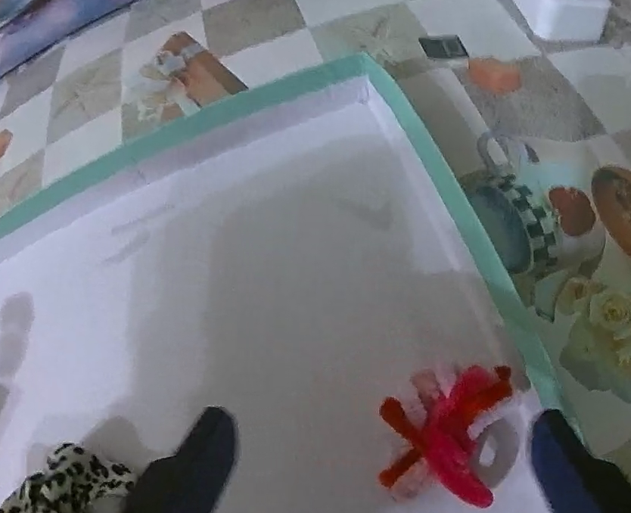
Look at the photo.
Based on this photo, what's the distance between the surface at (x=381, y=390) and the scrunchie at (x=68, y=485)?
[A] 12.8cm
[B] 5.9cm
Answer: [A] 12.8cm
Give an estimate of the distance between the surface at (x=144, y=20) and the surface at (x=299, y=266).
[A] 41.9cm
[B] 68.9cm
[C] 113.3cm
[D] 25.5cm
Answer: [D] 25.5cm
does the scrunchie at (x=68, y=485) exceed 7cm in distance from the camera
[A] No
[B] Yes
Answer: [B] Yes
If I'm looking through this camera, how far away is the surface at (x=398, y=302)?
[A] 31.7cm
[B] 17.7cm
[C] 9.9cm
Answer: [B] 17.7cm
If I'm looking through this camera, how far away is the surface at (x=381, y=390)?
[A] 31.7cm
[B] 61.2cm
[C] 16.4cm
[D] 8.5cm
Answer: [C] 16.4cm
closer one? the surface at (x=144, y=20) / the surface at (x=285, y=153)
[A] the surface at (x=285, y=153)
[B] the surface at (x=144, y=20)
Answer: [A] the surface at (x=285, y=153)
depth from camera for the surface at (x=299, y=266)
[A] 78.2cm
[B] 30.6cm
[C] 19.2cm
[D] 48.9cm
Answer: [C] 19.2cm
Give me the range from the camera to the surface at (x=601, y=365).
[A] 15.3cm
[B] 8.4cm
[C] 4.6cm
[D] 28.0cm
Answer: [A] 15.3cm
